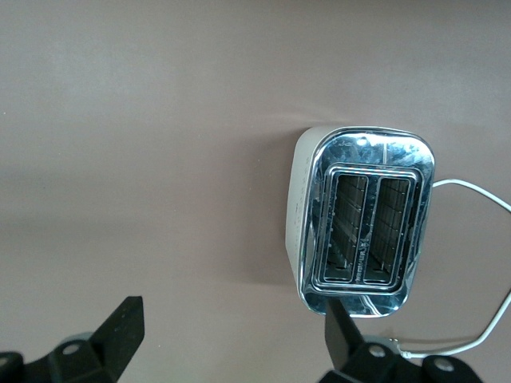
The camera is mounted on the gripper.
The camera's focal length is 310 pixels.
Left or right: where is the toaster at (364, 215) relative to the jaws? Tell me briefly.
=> That's right.
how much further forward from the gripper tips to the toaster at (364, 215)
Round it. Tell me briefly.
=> Estimated 21 cm.
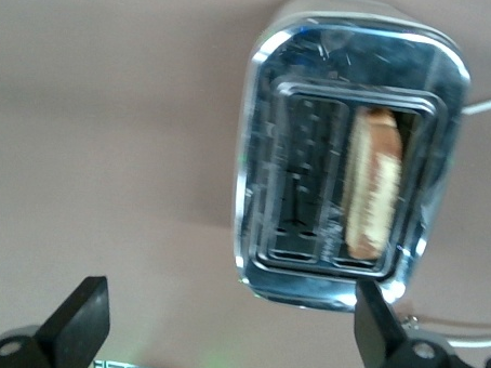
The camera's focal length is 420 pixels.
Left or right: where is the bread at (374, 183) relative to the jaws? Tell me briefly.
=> That's right.
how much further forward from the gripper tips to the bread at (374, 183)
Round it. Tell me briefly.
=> Estimated 11 cm.
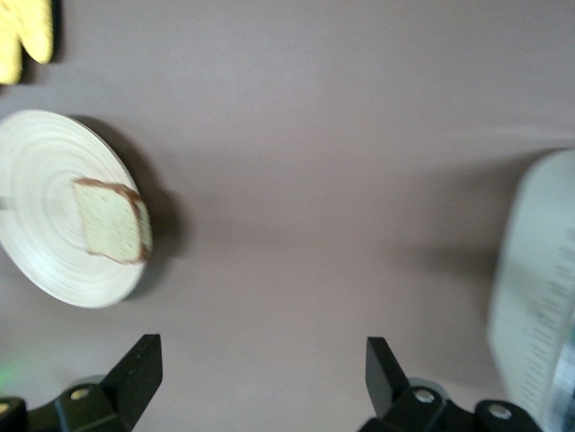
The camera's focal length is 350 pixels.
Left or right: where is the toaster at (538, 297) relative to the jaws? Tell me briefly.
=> That's right.
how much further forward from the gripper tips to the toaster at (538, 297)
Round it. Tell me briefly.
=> Estimated 11 cm.
